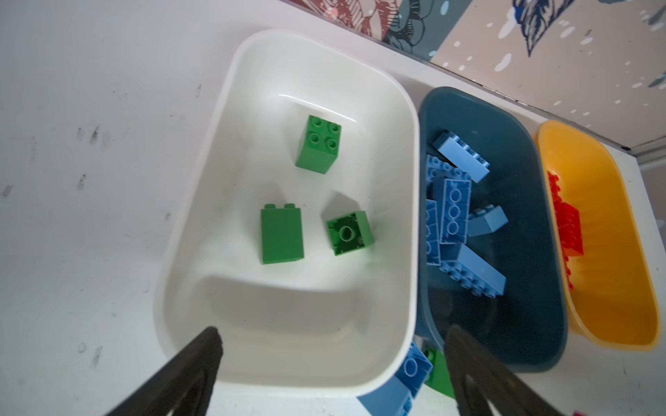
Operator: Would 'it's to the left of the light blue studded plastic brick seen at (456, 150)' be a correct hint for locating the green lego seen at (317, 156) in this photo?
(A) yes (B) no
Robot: A
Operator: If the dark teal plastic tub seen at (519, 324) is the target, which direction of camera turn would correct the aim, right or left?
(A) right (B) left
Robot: A
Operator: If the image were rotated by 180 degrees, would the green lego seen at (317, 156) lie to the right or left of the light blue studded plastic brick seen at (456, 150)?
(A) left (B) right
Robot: B
